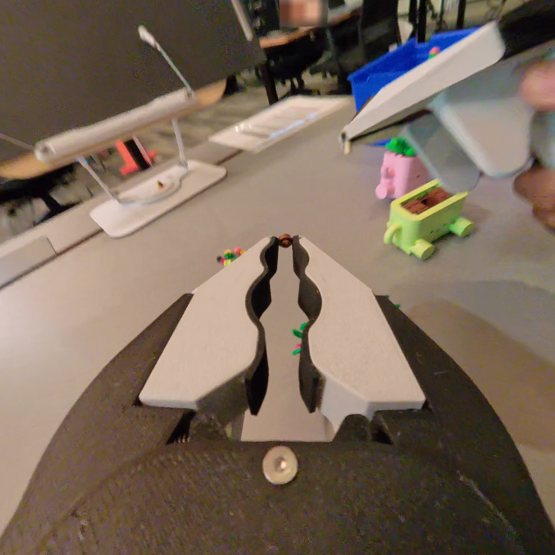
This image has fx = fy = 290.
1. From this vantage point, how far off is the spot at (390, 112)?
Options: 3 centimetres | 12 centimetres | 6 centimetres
12 centimetres
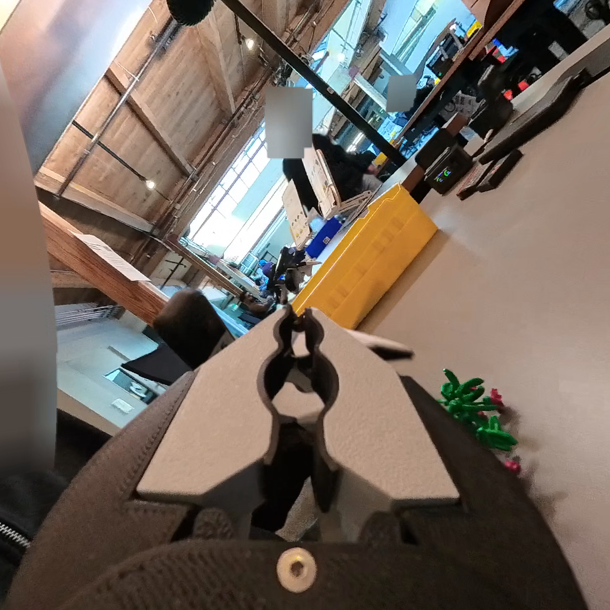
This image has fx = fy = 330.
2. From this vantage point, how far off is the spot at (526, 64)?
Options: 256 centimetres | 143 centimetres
256 centimetres
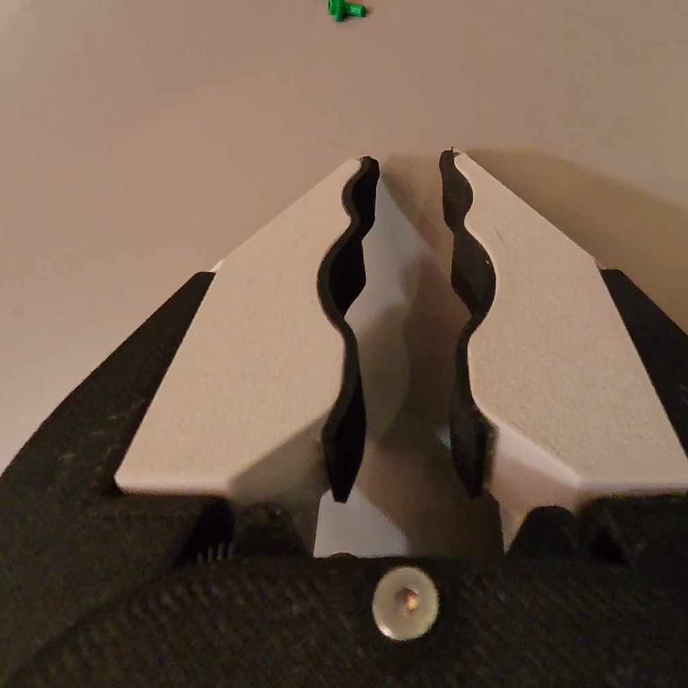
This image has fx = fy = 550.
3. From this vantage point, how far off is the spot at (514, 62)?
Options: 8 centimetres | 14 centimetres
14 centimetres
